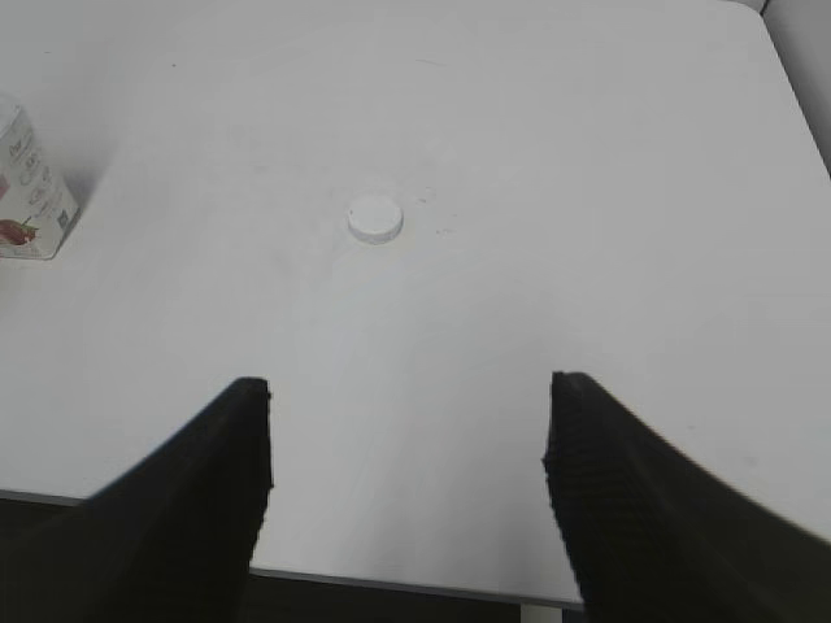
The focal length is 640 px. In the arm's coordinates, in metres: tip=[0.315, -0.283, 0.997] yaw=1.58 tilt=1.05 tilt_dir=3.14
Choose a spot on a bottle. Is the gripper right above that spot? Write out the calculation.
Bottle: pixel (29, 186)
Going straight down, the gripper lands at: (391, 621)
Error right in the image ~ -0.224 m
Error up in the image ~ 0.235 m
Image right, in the arm's axes = (cos(yaw), sin(yaw)) = (cos(1.58), sin(1.58)) = (-0.009, 1.000)
Image up, in the arm's axes = (-sin(yaw), cos(yaw)) = (-1.000, -0.009)
Move = error right * image right + error up * image up = -0.224 * (-0.009, 1.000) + 0.235 * (-1.000, -0.009) = (-0.233, -0.226) m
New position = tip + move = (0.315, -0.283) + (-0.233, -0.226) = (0.082, -0.509) m
Length of the move = sqrt((-0.233)**2 + (-0.226)**2) = 0.325 m
Lined up (within 0.02 m)? 0.325 >= 0.02, so no
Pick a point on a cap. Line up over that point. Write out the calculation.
Cap: pixel (374, 218)
Going straight down, the gripper lands at: (391, 621)
Error right in the image ~ -0.014 m
Error up in the image ~ 0.261 m
Image right, in the arm's axes = (cos(yaw), sin(yaw)) = (cos(1.58), sin(1.58)) = (-0.009, 1.000)
Image up, in the arm's axes = (-sin(yaw), cos(yaw)) = (-1.000, -0.009)
Move = error right * image right + error up * image up = -0.014 * (-0.009, 1.000) + 0.261 * (-1.000, -0.009) = (-0.261, -0.016) m
New position = tip + move = (0.315, -0.283) + (-0.261, -0.016) = (0.054, -0.299) m
Length of the move = sqrt((-0.261)**2 + (-0.016)**2) = 0.261 m
Lined up already (within 0.02 m)? 0.261 >= 0.02, so no
